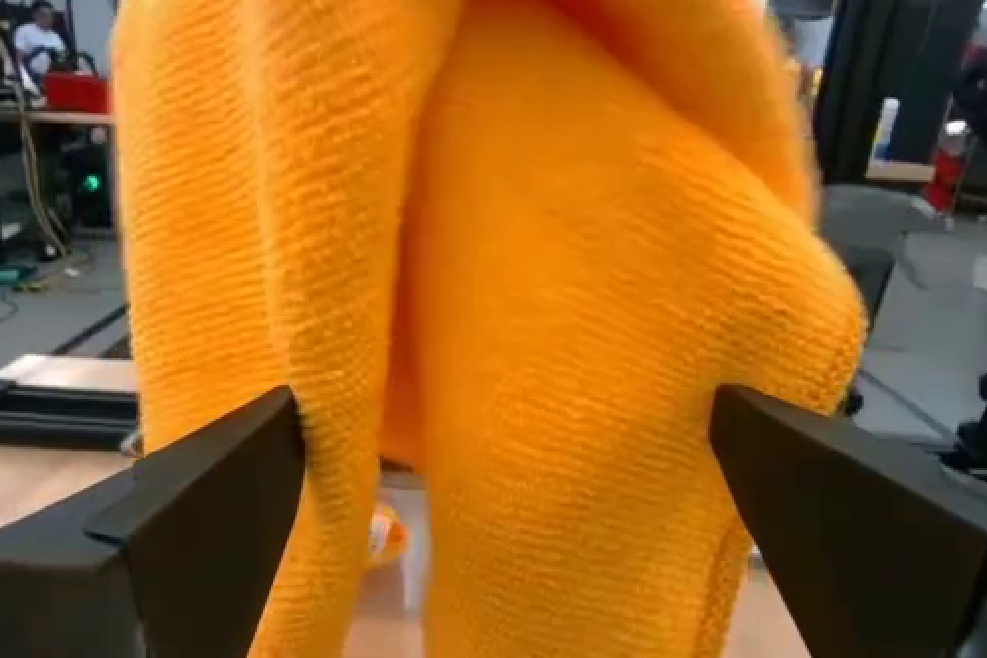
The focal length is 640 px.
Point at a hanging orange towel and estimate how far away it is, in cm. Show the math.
Location: (487, 249)
Endpoints: (129, 308), (863, 308)
Apparent span = 863 - 129 = 734 px
True span: about 12.3 cm
Distance from the camera = focal length * true span / apparent span = 640 * 12.3 / 734 = 10.7 cm
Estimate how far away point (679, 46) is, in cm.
9.7
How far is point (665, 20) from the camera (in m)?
0.095
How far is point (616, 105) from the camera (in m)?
0.102
